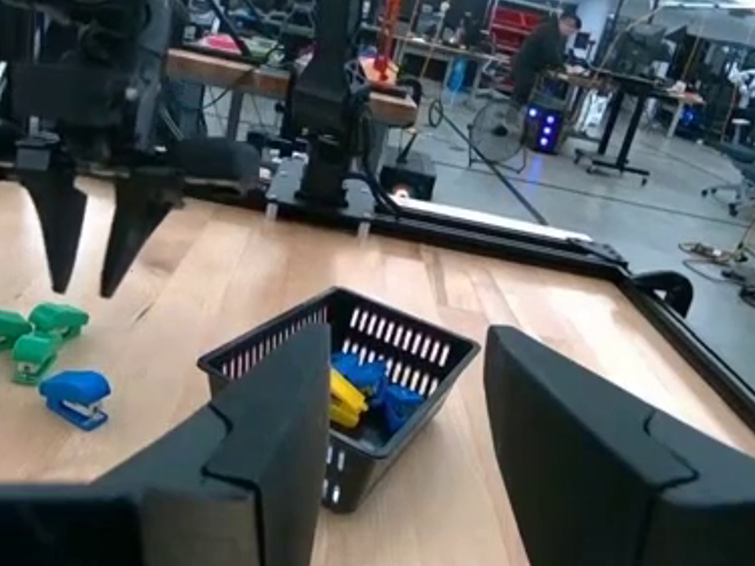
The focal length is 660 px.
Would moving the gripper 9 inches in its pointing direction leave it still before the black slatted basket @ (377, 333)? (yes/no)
yes
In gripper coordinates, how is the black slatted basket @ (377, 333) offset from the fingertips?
0.2 inches to the right, 6.3 inches down and 12.1 inches forward
